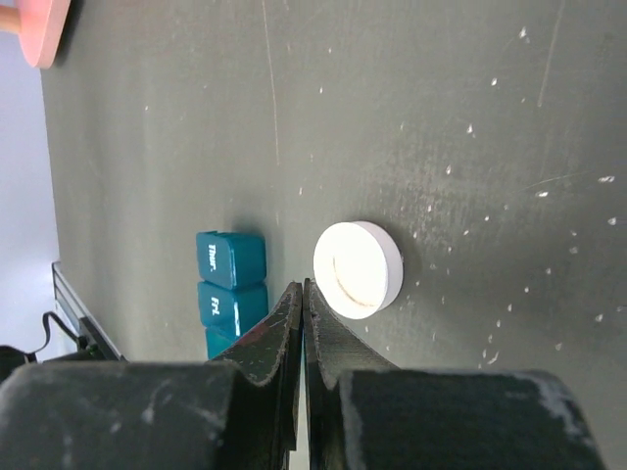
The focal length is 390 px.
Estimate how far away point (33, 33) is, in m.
0.444
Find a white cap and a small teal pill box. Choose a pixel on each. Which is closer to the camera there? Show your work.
White cap: pixel (358, 261), depth ~ 15.5 cm
Small teal pill box: pixel (231, 258), depth ~ 20.2 cm
Comparison: 15.5 < 20.2
Closer to the camera: white cap
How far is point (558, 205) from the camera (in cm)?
11.0
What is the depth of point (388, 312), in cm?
16.0
